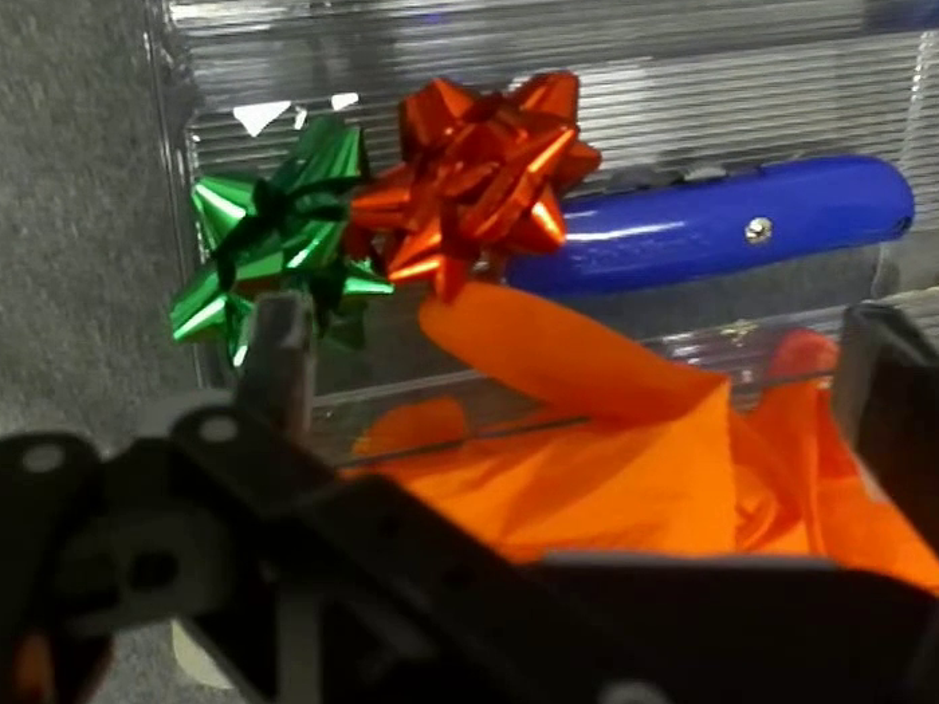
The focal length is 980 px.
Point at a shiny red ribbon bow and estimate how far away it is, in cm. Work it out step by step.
Pixel: (460, 205)
Edges: (359, 229), (576, 126)
Span in the image = sqrt((576 - 359)^2 + (229 - 126)^2) = 240 px
Real span ≈ 5.6 cm
Depth = focal length * real span / span in the image = 980 * 5.6 / 240 = 22.9 cm
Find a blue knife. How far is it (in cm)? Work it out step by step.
Pixel: (657, 236)
Edges: (699, 182), (716, 274)
Span in the image = sqrt((716 - 699)^2 + (274 - 182)^2) = 94 px
Real span ≈ 2.6 cm
Depth = focal length * real span / span in the image = 980 * 2.6 / 94 = 27.1 cm
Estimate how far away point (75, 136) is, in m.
0.27
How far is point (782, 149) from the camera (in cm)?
29.1
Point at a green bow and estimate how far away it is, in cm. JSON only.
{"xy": [270, 219], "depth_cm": 21.6}
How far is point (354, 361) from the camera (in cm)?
24.2
